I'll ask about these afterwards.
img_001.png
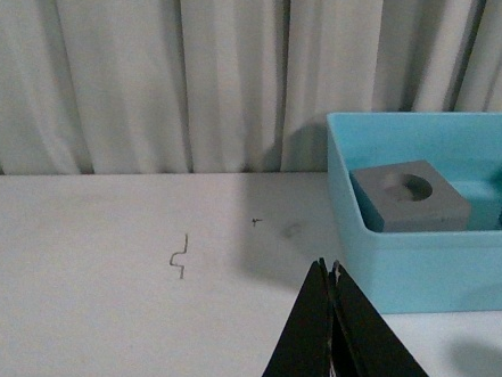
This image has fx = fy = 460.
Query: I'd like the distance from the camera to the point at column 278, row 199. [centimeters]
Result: 57.3cm
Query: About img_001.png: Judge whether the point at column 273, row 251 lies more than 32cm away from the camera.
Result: yes
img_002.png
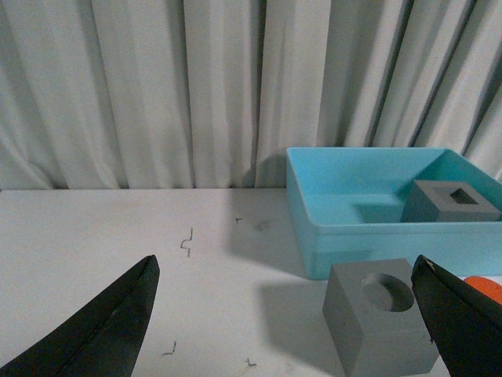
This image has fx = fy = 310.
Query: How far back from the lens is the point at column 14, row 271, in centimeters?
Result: 44.2cm
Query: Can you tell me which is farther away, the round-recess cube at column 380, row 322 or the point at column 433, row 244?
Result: the point at column 433, row 244
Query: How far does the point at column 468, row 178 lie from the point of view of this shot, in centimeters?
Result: 53.2cm
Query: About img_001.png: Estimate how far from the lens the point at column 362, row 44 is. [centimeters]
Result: 51.1cm
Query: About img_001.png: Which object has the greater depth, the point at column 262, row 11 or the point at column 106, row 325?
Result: the point at column 262, row 11
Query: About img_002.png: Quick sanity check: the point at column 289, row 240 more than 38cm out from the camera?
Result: yes
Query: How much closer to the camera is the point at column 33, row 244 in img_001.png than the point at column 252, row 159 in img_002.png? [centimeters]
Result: 9.4cm
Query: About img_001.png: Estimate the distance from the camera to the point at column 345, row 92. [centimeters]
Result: 54.5cm
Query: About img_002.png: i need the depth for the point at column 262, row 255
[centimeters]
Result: 47.5cm
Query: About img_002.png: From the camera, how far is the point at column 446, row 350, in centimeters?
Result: 8.5cm
